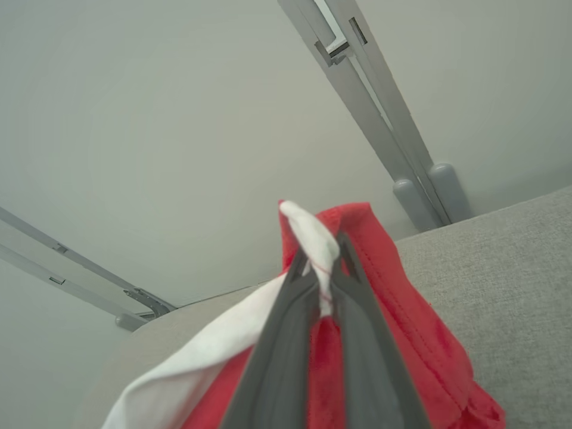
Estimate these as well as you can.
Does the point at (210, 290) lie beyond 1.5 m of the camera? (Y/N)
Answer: N
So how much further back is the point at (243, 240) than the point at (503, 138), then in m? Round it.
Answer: Around 0.32 m deeper.
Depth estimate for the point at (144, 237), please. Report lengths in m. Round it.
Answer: Depth: 0.81 m.
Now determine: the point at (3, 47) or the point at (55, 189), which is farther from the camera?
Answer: That's the point at (55, 189).
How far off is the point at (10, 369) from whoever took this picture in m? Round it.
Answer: It's about 0.74 m away.
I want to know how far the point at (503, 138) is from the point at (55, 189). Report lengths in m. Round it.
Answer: 0.94 m or so.
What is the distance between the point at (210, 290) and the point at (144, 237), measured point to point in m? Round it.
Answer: It comes to 0.26 m.
